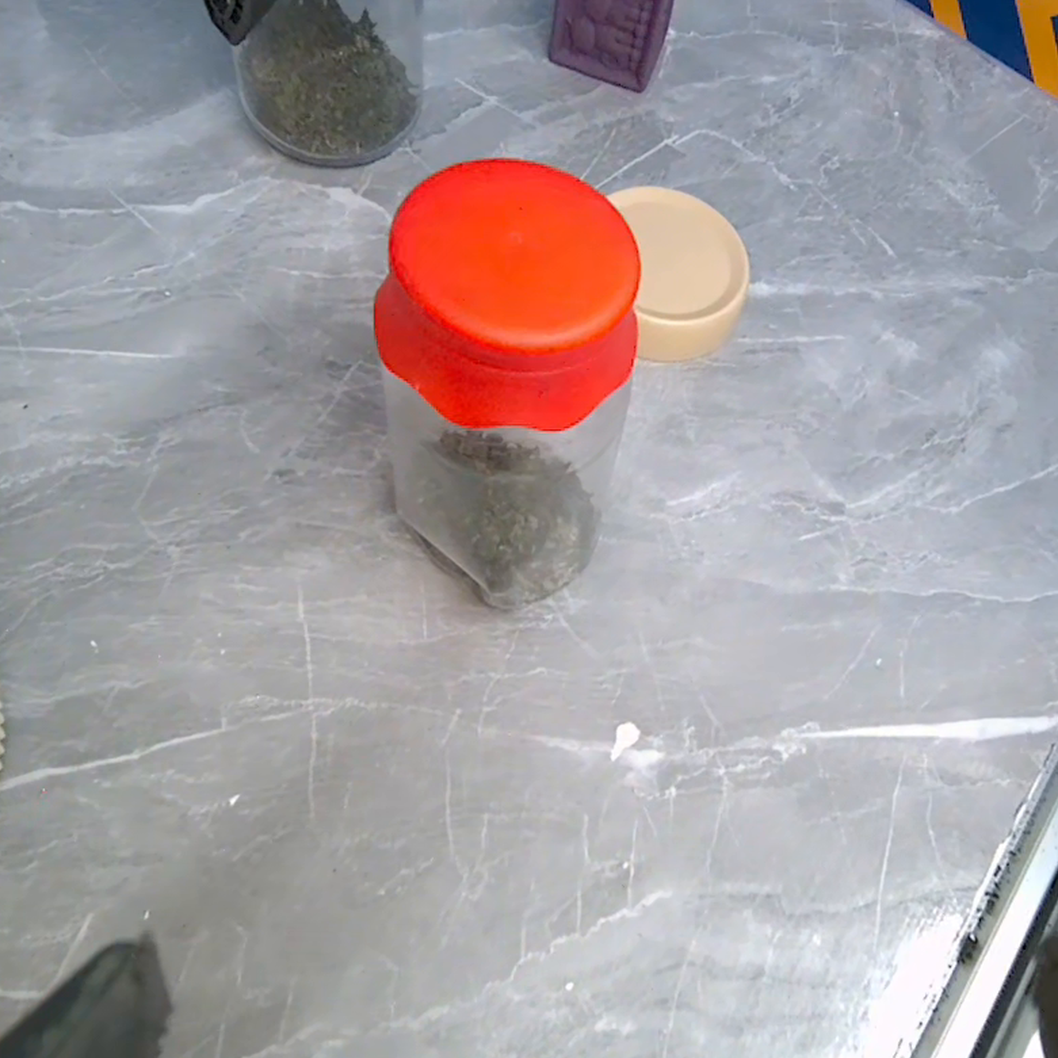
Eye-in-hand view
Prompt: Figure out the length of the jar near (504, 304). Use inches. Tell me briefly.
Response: The estimate for the length of the jar near (504, 304) is 5.5in.

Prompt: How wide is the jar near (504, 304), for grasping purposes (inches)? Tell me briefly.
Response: The real width of the jar near (504, 304) is roughly 2.5in.

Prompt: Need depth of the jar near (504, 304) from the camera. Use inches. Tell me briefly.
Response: Along the camera's viewing axis, the jar near (504, 304) is 8.8in out.

